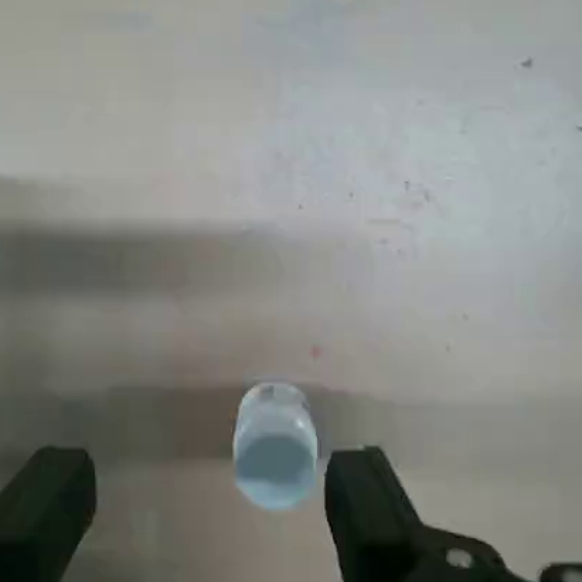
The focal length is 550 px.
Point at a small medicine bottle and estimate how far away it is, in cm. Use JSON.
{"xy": [275, 449], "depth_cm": 18.7}
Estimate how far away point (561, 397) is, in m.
0.239
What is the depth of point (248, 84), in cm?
22.8
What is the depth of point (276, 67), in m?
0.227
